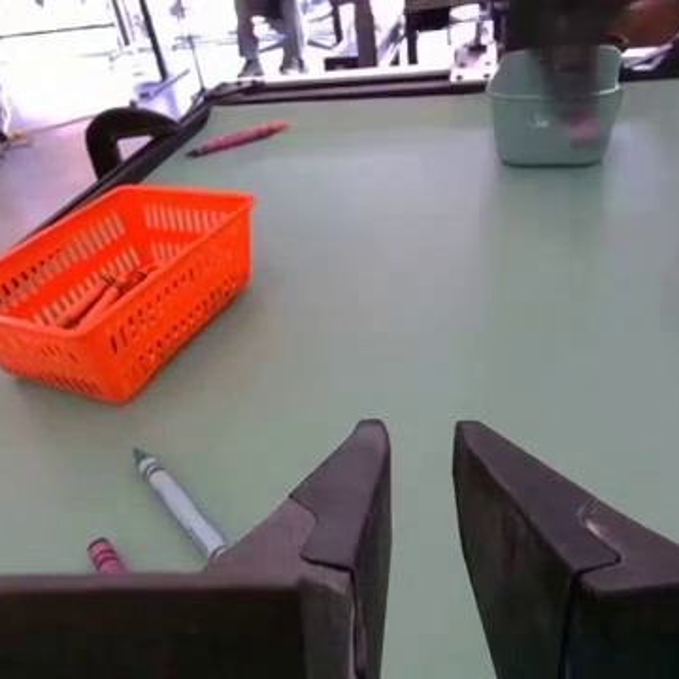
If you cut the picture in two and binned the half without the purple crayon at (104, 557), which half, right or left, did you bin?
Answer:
Right
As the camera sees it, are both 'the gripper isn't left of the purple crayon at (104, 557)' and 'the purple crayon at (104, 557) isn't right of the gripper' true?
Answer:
Yes
